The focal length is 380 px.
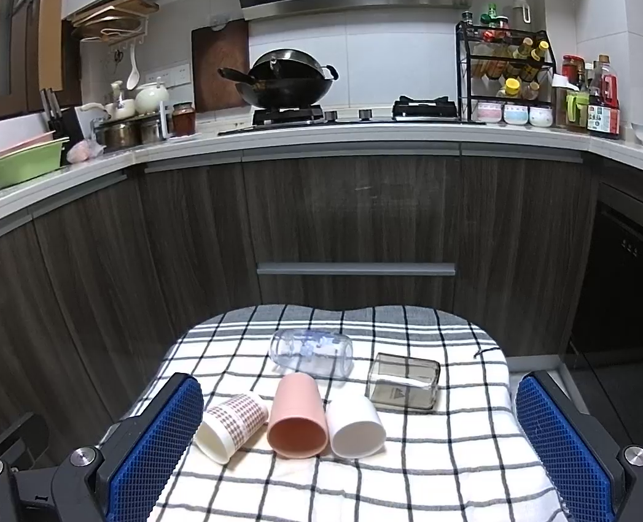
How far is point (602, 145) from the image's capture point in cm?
71.8

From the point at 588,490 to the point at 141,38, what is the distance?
1889mm

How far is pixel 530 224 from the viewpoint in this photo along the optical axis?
93.0cm

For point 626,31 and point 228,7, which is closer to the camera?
point 626,31

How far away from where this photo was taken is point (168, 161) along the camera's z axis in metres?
1.056

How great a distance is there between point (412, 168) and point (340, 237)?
0.918 feet

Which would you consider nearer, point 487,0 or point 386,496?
point 386,496

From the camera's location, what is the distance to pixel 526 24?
1052mm

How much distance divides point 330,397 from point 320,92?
998mm

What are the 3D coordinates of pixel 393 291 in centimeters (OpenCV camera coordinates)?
(21.1, 9.1, 109.5)

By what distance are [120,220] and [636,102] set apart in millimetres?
1596

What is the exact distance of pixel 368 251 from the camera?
106.3 cm

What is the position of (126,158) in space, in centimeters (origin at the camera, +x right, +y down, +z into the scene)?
(-60.0, -30.9, 101.0)

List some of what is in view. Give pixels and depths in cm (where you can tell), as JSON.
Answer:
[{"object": "pink cup", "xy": [296, 418], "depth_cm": 40.8}, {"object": "smoky square glass", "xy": [404, 383]}, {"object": "patterned paper cup", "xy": [230, 426], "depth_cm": 42.0}, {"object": "white cup", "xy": [355, 424], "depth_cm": 40.3}, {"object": "clear glass", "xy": [312, 352]}]

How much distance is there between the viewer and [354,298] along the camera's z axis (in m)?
1.127

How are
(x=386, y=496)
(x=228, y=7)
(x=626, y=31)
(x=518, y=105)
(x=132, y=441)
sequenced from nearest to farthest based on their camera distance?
(x=132, y=441) → (x=386, y=496) → (x=626, y=31) → (x=518, y=105) → (x=228, y=7)

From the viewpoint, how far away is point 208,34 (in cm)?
137.5

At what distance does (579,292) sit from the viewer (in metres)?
0.950
